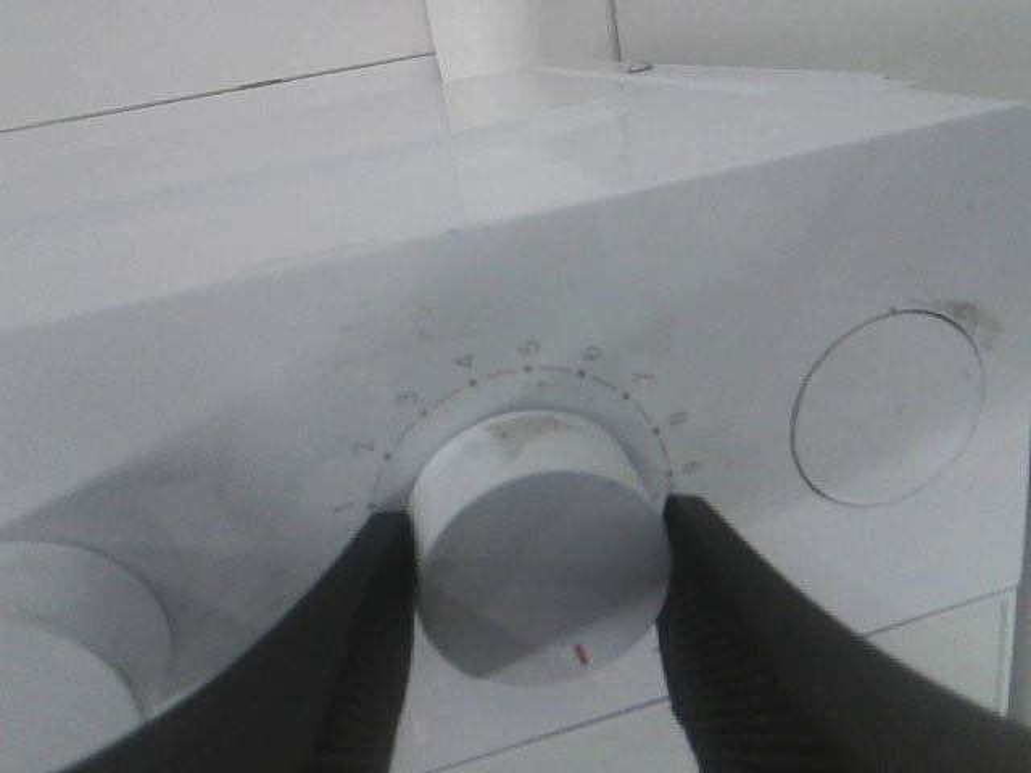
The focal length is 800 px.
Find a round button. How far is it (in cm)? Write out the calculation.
Position in the image: (886, 405)
Edges: (806, 481), (967, 335)
Size in pixels = sqrt((967 - 806)^2 + (481 - 335)^2) = 217 px
Actual size ≈ 3.5 cm
Depth = focal length * actual size / size in pixels = 800 * 3.5 / 217 = 12.9 cm
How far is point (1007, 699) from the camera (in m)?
0.166
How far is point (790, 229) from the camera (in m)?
0.119
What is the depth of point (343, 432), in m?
0.115
